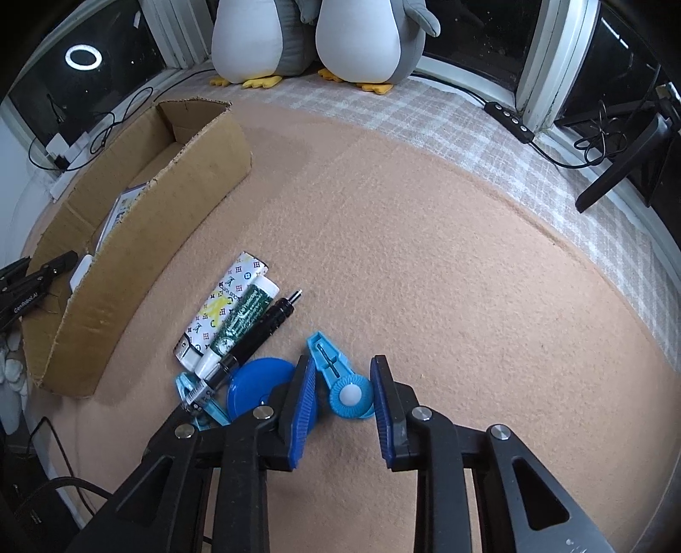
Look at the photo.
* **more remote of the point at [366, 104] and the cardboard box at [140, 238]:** The point at [366, 104].
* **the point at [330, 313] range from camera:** 15 cm.
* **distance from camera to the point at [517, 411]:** 12 cm.
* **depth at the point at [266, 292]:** 14 cm.
